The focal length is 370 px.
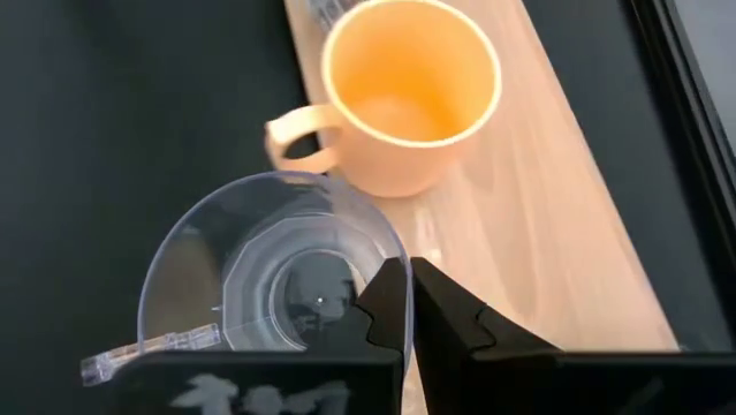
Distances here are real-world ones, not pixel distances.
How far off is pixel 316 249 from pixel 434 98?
0.470 ft

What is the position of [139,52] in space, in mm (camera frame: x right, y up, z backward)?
(-193, 131, -314)

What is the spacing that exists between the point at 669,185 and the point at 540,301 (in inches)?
7.88

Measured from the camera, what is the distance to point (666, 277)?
307mm

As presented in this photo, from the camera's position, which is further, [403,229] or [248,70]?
[248,70]

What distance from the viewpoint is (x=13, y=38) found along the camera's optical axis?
0.30m

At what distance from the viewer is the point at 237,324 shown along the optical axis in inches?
5.66

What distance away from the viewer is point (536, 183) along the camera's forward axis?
0.902ft

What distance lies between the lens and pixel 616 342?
24.4cm

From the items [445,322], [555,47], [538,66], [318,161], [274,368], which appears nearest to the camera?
[274,368]

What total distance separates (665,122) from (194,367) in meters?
0.45

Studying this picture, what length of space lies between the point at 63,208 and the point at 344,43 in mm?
239

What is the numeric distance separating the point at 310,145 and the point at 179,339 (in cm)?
19.7

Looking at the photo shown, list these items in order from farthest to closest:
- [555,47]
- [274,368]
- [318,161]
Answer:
[555,47]
[318,161]
[274,368]

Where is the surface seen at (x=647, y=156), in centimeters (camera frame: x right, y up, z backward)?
(25.9, 4.7, -34.1)

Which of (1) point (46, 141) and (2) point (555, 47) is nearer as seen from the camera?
(1) point (46, 141)

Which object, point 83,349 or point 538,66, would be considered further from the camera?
point 538,66

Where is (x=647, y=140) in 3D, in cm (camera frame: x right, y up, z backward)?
(26.4, 6.3, -34.7)

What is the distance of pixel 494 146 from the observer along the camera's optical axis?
28.1 cm

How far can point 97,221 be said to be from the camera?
270mm

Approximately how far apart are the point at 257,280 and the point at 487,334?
10.9 cm

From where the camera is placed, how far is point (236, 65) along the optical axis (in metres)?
0.32

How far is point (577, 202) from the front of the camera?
0.898 feet
